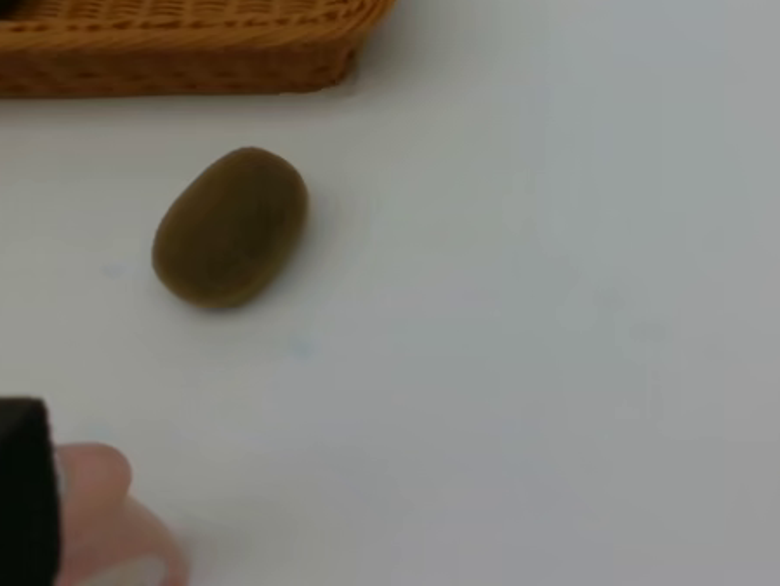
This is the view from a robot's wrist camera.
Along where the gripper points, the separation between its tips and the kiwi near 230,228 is 31 centimetres.
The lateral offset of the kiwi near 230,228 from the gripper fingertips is 6 centimetres left.
